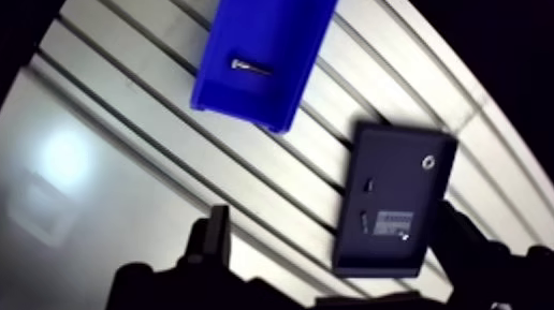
Work out how far the pale label at (395, 219) is from the camera's viewpoint. Tell me briefly.
20.7 in, roughly.
Say how far the spot at pixel (254, 192) is from the pale label at (395, 219). Tell me briefly.
About 7.4 in, straight-line.
Would the spot at pixel (45, 305) be farther from the viewpoint than the spot at pixel (155, 79)? Reply YES or NO.
YES
Give me the depth of the spot at pixel (120, 171). Tell me briefly.
The spot at pixel (120, 171) sits about 18.9 in away.
How much farther from the viewer is the spot at pixel (306, 248) than the spot at pixel (300, 92)? Tell me briefly.
6.1 in.
camera to the spot at pixel (254, 192) distance pls
Tell me briefly.
It's 20.1 in away.
Please give distance of the spot at pixel (306, 248) from the spot at pixel (155, 79). Tell me briefly.
About 11.5 in.
How far does the camera sit from the spot at pixel (81, 141)? Tell me briefly.
The depth is 18.2 in.
